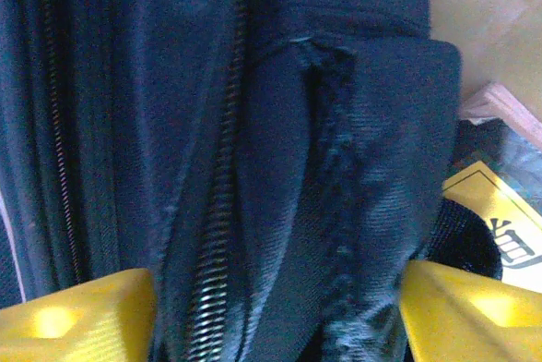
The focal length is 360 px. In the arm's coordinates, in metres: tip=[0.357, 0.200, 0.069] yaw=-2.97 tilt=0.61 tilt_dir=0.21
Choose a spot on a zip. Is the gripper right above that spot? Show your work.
Zip: at (206, 327)
Going straight down, the gripper lands at: (279, 279)
Error right in the picture ≈ -0.013 m
Error up in the picture ≈ -0.011 m
Picture right, in the arm's axes = (cos(yaw), sin(yaw)) = (cos(-2.97), sin(-2.97)) = (-0.985, -0.171)
Picture up, in the arm's axes = (-sin(yaw), cos(yaw)) = (0.171, -0.985)
Move = error right × picture right + error up × picture up = -0.013 × (-0.985, -0.171) + (-0.011) × (0.171, -0.985) = (0.011, 0.013) m
Target = tip + move = (0.357, 0.200) + (0.011, 0.013) = (0.368, 0.213) m
Length of the move = √(0.011² + 0.013²) = 0.017 m
Lined up (within 0.02 m)? 0.017 < 0.02, so yes
